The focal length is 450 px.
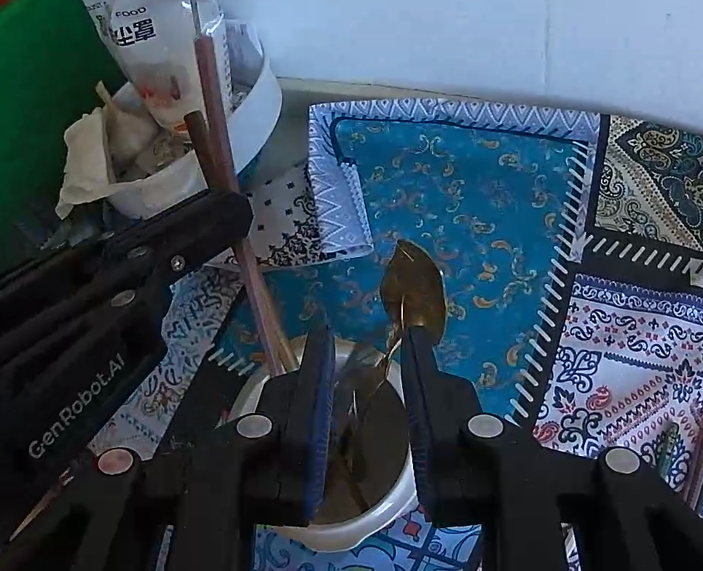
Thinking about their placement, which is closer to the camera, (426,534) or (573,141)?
(426,534)

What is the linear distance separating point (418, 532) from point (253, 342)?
176 millimetres

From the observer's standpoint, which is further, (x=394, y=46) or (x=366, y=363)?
(x=394, y=46)

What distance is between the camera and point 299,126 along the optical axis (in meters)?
0.398

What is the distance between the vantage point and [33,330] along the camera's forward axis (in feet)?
0.304

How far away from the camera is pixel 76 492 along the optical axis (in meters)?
0.060

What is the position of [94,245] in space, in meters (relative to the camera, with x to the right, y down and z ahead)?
(-0.092, -0.012, 0.142)

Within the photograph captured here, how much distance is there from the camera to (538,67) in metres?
0.264

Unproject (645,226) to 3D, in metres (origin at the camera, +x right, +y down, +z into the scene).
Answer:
(0.215, -0.037, 0.276)

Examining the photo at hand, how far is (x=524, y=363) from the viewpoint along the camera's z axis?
0.867 feet

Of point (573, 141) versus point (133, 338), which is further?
point (573, 141)

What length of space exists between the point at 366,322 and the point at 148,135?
0.838 feet

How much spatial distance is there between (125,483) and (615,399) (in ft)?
0.868

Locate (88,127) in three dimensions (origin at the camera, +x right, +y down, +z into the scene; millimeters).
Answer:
(-214, -120, 302)

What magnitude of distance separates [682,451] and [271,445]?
0.854 feet

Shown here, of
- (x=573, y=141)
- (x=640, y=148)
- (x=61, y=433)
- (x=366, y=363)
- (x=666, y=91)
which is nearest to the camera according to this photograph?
(x=61, y=433)

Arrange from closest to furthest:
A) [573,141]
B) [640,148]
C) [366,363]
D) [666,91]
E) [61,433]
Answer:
[61,433], [366,363], [666,91], [640,148], [573,141]

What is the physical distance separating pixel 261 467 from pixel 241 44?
33.2 centimetres

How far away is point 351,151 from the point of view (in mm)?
375

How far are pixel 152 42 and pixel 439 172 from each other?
239 mm

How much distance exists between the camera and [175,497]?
0.067 metres

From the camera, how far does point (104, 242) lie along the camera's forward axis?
142 mm

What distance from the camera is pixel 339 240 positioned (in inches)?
12.31
